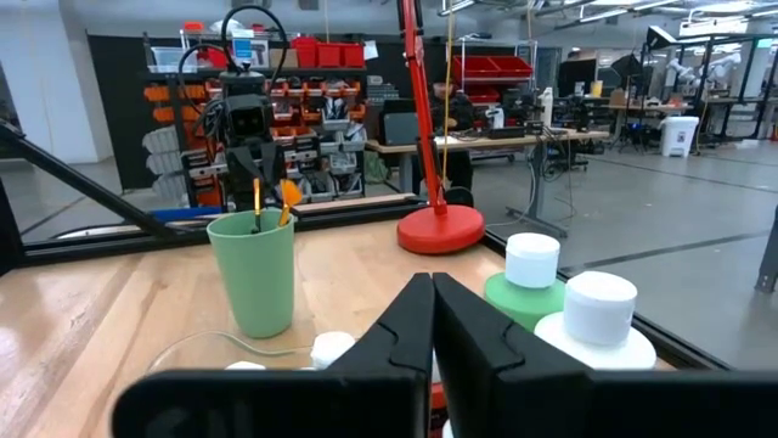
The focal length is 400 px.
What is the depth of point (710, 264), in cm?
231.9
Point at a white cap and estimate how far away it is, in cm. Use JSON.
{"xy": [601, 296], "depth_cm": 16.1}
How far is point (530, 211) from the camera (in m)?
3.13
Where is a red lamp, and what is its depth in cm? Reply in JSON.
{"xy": [441, 229], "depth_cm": 62.9}
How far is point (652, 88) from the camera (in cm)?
495.8
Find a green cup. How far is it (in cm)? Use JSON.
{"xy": [255, 256], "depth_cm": 38.2}
